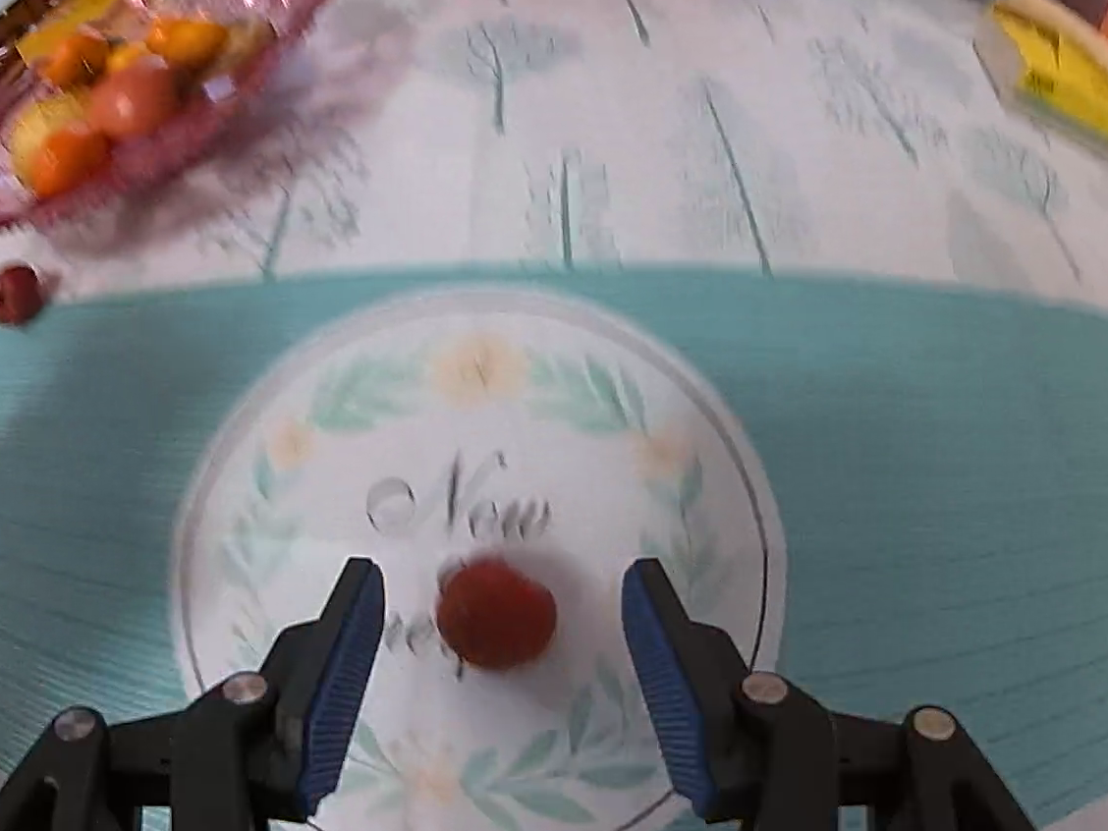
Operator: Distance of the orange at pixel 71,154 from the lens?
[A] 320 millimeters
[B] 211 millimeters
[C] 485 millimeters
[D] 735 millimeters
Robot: B
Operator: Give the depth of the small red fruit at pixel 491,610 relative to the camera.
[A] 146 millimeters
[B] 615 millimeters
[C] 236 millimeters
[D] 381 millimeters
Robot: A
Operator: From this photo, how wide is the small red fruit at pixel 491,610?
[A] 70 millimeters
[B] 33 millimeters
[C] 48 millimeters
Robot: B
